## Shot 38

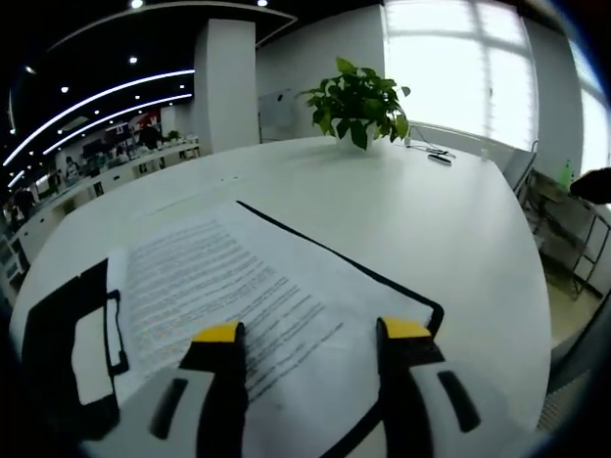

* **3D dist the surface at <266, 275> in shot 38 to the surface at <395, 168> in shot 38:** 48.1 centimeters
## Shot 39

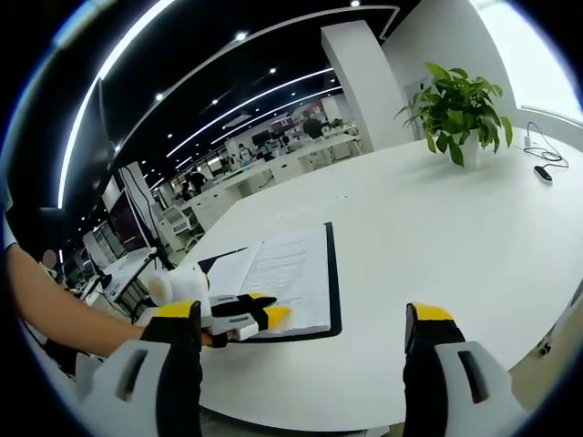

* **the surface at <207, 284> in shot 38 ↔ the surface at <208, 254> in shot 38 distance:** 4.4 centimeters
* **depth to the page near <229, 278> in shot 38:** 15.9 centimeters
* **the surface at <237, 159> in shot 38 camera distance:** 69.6 centimeters
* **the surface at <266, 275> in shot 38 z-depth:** 16.1 centimeters
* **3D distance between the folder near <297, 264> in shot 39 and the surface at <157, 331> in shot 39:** 33.4 centimeters
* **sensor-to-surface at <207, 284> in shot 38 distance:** 15.2 centimeters
